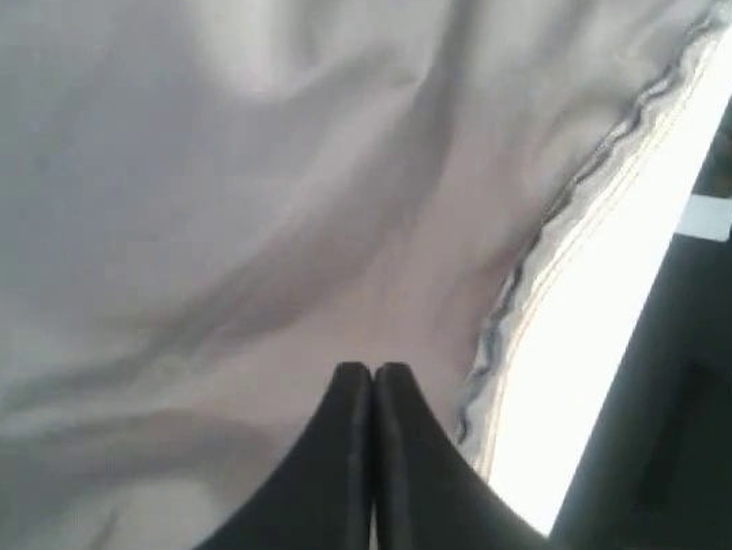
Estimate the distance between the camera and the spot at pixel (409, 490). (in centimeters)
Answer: 7.9 cm
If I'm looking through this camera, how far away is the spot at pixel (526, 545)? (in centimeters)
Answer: 6.9 cm
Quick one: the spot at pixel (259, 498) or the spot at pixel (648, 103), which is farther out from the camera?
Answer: The spot at pixel (648, 103)
